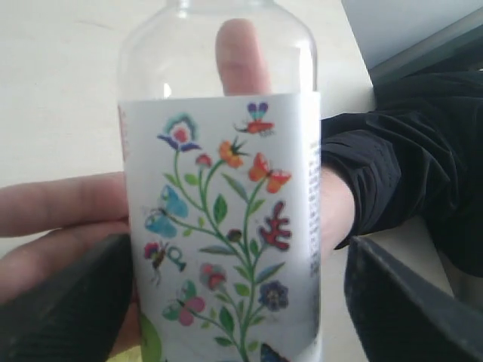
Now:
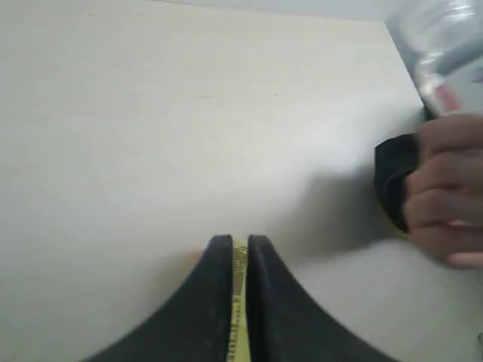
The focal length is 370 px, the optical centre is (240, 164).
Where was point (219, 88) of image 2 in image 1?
[126, 20]
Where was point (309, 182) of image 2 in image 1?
hidden
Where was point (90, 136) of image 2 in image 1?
out of view
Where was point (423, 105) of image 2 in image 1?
[373, 88]
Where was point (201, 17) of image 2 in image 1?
out of view
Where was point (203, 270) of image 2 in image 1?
on the gripper
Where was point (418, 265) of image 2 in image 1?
hidden
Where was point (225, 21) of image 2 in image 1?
out of view
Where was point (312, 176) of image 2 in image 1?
hidden
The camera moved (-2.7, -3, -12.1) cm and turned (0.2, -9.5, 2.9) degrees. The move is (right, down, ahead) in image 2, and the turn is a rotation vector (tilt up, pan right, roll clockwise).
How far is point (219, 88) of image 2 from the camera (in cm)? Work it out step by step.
Match in image 1: (126, 20)
Lens distortion: small
Without the rotation = (126, 20) rotated by (-0.2, 9.5, -2.9) degrees = (184, 31)
Parallax in y = 31 − 88 = -57 px
Pixels from centre = 31 − 164 = -133 px
Depth = (focal length × move down − pixels from centre × move ahead) ÷ parallax = (370 × (-3) − (-133) × (-12.1)) ÷ (-57) = (-1110 − 1609.3) ÷ (-57) = -2719.3 ÷ (-57) = 47.7 cm
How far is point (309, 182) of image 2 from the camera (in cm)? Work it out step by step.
Match in image 1: hidden, so can't triangulate
Depth ≈ 50.8 cm
